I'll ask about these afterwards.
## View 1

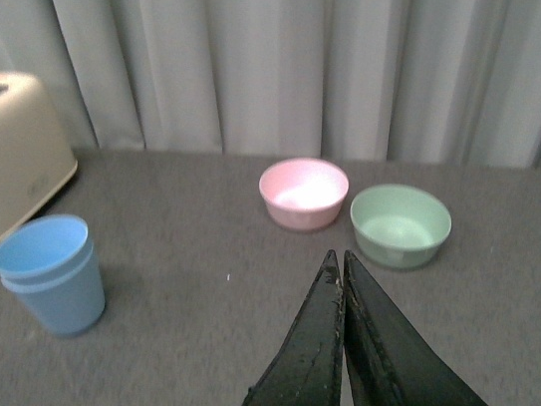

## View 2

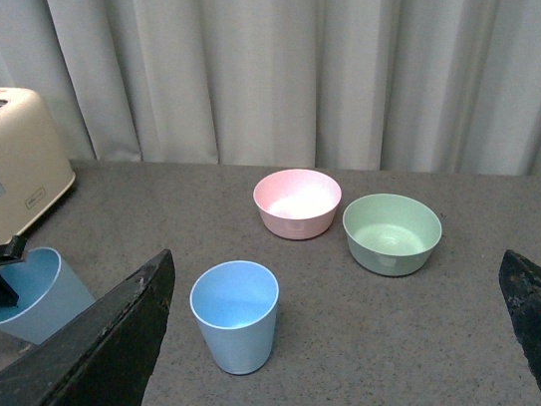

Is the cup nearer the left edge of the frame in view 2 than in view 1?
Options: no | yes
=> no
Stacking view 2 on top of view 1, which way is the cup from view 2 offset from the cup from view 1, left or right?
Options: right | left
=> right
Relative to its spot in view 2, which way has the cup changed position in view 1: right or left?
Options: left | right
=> left
